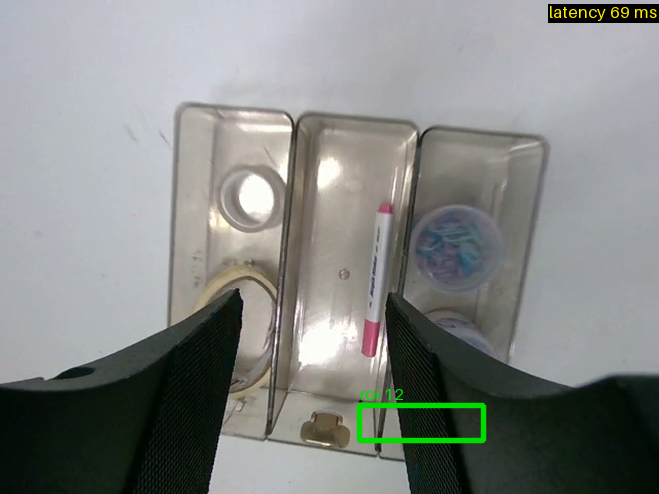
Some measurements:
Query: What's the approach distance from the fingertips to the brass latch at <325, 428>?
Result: 0.7 cm.
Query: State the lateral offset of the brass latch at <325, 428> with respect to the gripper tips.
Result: Right: 0.4 cm.
